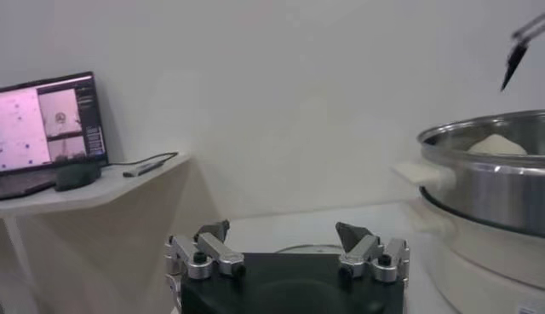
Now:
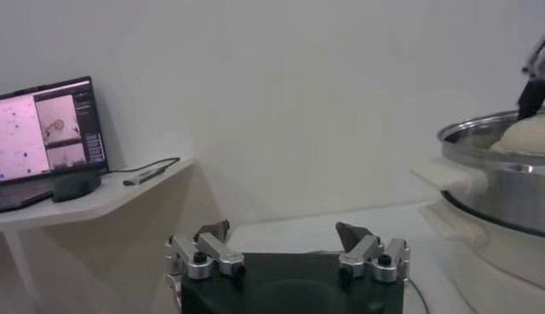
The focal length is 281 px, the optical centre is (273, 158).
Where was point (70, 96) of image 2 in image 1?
[72, 90]
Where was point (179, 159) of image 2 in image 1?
[177, 153]
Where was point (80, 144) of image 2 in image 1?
[81, 137]
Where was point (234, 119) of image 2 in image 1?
[231, 117]
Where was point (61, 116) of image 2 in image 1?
[63, 109]
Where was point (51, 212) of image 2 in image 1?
[54, 199]
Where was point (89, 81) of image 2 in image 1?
[92, 76]
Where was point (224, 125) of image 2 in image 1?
[221, 122]
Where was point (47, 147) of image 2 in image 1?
[48, 139]
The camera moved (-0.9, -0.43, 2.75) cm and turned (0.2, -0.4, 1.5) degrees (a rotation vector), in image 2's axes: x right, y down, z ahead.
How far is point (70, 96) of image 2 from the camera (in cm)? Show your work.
Match in image 1: (72, 90)
Lens distortion: small
Without the rotation = (72, 90) rotated by (-0.2, 0.4, -1.5) degrees = (73, 97)
Shift in x = 73 − 70 = 3 px, too small to triangulate
Estimated depth ≈ 75.2 cm
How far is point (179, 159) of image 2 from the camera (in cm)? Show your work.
Match in image 1: (177, 153)
Lens distortion: small
Without the rotation = (177, 153) rotated by (-0.2, 0.4, -1.5) degrees = (179, 156)
Shift in y = 156 − 159 = -3 px, too small to triangulate
Estimated depth ≈ 72.8 cm
